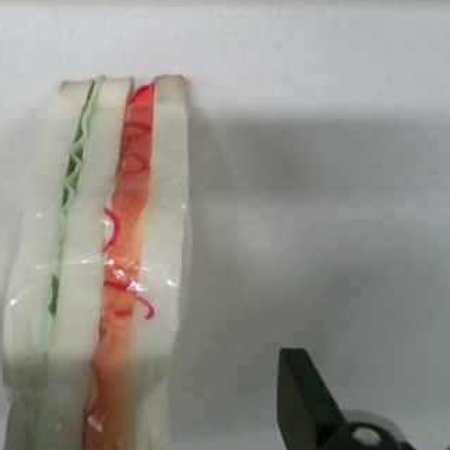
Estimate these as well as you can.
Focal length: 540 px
* **the sandwich offset left or right (mm; positive means left):** 4
* **up-down alignment to the sandwich, tool frame (mm; positive means down):** -30
